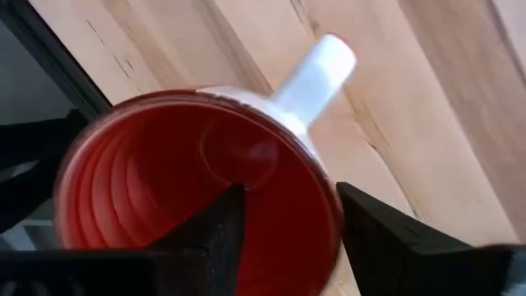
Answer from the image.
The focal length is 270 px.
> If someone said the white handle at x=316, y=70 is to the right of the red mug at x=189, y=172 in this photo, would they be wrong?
no
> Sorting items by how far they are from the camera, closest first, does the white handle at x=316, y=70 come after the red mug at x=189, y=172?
no
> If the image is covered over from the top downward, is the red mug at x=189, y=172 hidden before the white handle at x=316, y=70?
no
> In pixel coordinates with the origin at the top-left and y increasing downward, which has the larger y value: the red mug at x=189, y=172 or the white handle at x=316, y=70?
the red mug
